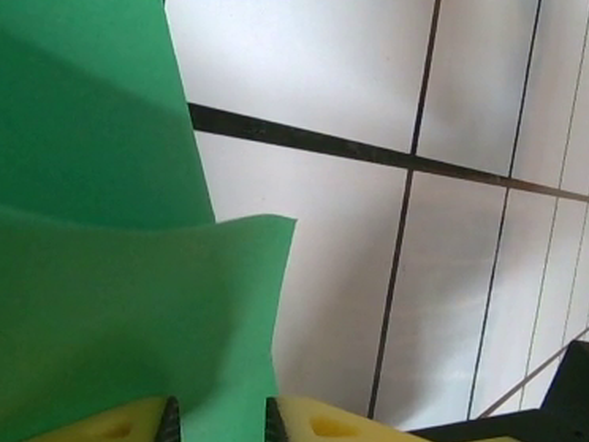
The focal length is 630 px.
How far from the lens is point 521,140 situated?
10.29 inches

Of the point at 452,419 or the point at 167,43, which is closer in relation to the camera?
the point at 167,43

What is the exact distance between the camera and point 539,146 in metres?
0.29

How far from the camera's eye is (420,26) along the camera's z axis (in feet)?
0.52

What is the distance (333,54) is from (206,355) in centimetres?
6.4

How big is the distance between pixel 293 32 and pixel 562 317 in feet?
1.19

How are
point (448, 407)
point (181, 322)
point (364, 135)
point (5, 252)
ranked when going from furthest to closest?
point (448, 407), point (364, 135), point (181, 322), point (5, 252)

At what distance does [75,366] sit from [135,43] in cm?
4.3

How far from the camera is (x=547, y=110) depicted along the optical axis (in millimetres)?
290

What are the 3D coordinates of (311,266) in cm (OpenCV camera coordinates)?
(0.3, 0.9, 13.3)

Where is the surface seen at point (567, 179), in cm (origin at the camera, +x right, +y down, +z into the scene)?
(14.5, -2.3, 35.5)

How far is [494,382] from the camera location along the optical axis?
29.2 cm

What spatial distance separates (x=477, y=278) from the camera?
0.24m

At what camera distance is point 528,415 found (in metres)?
0.14

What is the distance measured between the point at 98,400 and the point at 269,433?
0.02 meters

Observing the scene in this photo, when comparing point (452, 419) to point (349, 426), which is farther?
point (452, 419)

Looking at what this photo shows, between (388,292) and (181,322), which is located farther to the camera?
(388,292)

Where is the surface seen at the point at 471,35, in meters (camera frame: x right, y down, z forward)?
(0.052, -0.055, 0.191)

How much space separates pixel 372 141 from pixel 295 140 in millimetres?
34

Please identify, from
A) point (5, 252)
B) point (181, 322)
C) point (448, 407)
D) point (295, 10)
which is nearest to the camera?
point (5, 252)

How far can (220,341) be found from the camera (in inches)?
4.01

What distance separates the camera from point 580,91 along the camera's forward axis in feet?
1.13

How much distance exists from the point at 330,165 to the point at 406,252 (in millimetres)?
54
